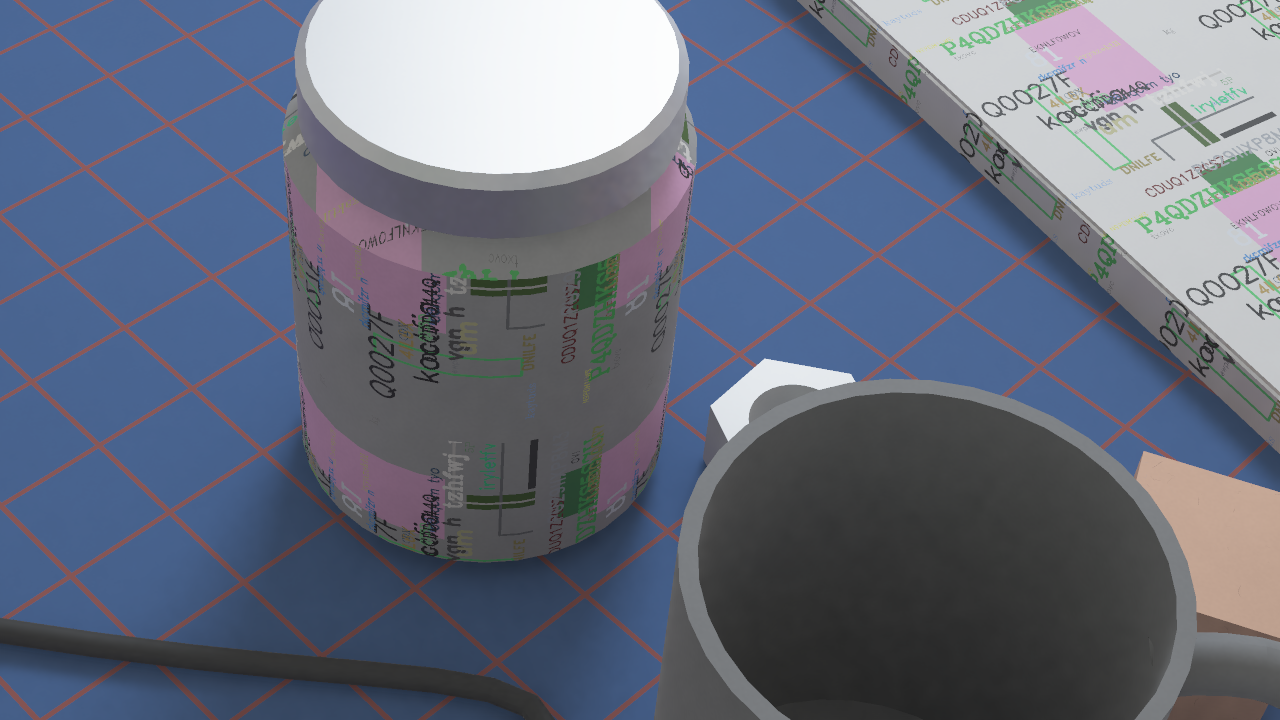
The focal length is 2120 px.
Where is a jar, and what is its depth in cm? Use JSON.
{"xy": [486, 262], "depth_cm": 36.3}
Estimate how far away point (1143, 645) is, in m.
0.334
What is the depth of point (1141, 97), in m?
0.524
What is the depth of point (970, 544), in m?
0.367
